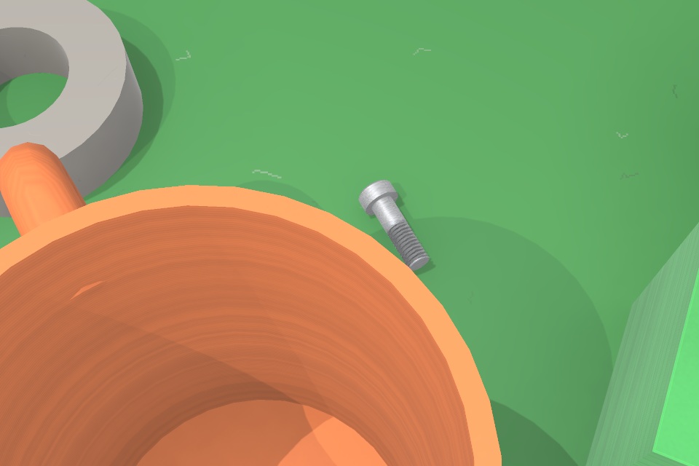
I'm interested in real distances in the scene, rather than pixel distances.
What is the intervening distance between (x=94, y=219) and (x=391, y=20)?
0.511 feet

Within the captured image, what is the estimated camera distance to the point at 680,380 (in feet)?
0.448

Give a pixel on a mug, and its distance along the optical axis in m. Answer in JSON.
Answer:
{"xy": [219, 335], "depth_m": 0.146}

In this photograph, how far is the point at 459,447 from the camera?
98mm

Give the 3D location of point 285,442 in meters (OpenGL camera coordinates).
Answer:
(-0.014, -0.046, -0.180)

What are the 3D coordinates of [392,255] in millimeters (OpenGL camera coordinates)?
(5, -3, -101)

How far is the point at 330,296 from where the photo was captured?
0.119 metres

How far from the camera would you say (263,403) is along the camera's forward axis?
0.184 meters

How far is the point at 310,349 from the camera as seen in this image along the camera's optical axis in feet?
0.480

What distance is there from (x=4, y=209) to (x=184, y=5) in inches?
3.19

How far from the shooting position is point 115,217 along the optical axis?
0.103 meters

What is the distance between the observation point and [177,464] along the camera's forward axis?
17.8 cm

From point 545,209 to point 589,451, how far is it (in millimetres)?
62

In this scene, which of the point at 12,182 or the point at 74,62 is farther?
the point at 74,62

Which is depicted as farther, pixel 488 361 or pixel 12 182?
pixel 488 361

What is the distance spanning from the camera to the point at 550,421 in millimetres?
186

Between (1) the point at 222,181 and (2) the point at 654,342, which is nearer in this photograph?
(2) the point at 654,342

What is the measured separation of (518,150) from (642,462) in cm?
10.1
